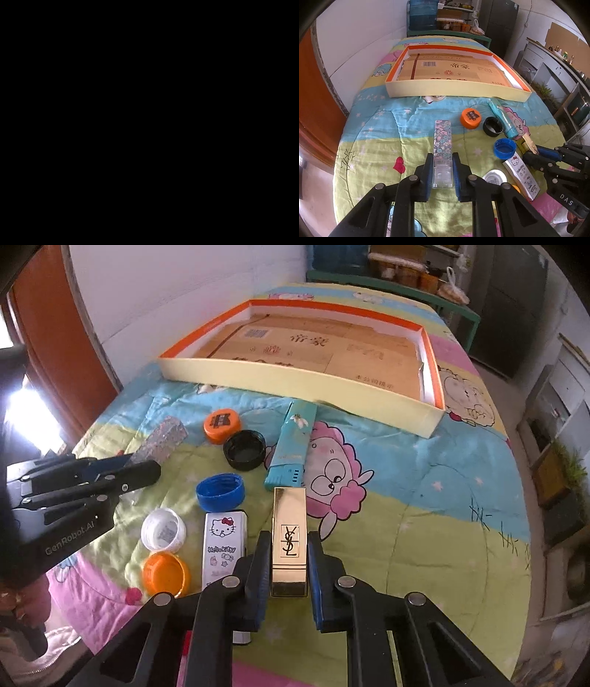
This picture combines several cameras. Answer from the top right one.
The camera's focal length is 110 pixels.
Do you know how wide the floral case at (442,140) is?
Approximately 19 mm.
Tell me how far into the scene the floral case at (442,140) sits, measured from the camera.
Approximately 122 mm.
